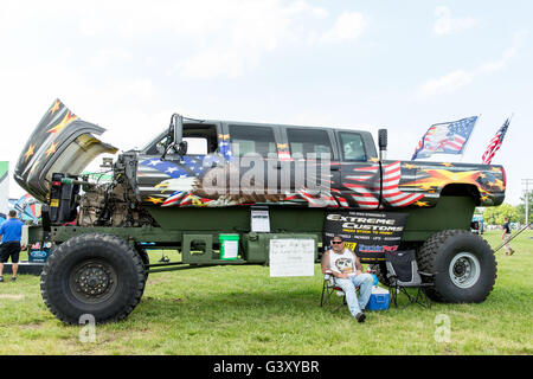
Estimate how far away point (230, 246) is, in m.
5.965
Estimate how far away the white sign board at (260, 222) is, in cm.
612.5
